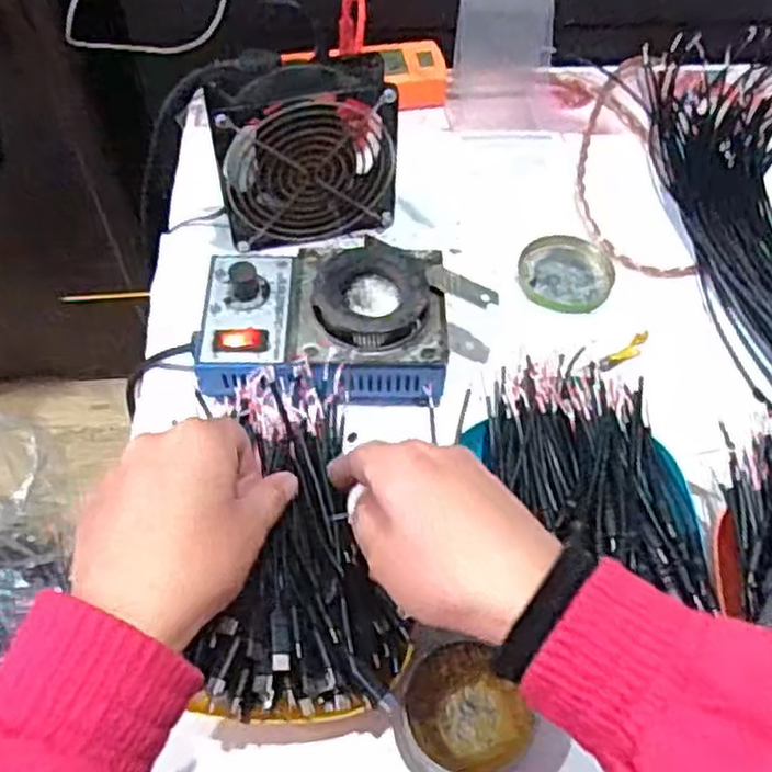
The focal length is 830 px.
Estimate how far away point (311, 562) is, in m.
0.398
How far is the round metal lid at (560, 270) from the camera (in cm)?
58.0
